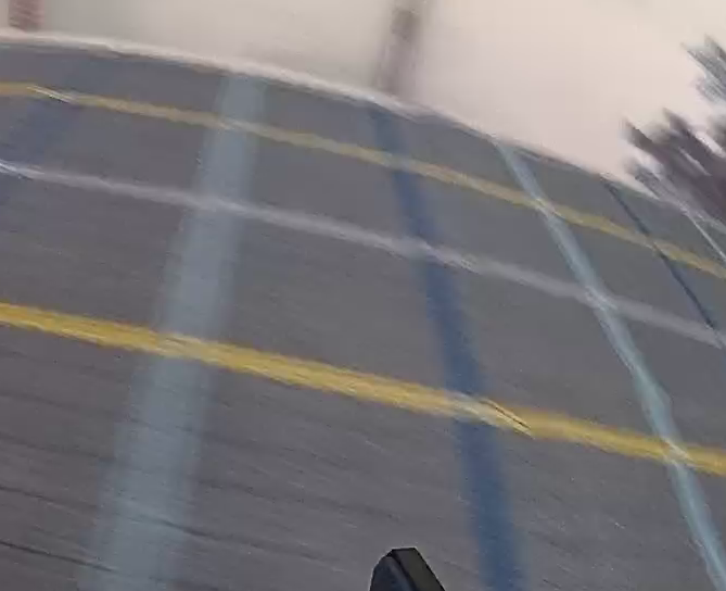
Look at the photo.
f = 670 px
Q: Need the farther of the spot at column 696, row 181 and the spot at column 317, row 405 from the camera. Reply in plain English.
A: The spot at column 696, row 181, it's more distant.
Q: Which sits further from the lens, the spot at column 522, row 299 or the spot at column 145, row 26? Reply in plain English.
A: The farther one is the spot at column 145, row 26.
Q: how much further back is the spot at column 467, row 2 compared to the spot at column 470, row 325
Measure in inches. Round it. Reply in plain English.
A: Depth difference is 19 inches.
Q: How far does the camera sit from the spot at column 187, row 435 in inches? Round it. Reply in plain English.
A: I'd say 7 inches.
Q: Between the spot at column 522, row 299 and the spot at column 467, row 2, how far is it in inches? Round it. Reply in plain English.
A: 23 inches or so.
